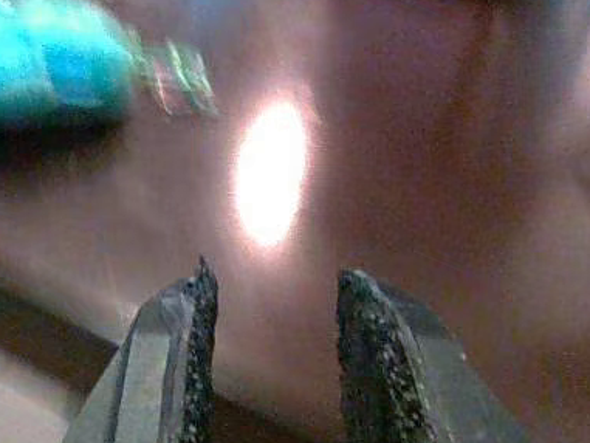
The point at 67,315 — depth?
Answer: roughly 7.8 inches
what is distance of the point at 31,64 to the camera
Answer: roughly 9.7 inches
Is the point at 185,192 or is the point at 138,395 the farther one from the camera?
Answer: the point at 185,192
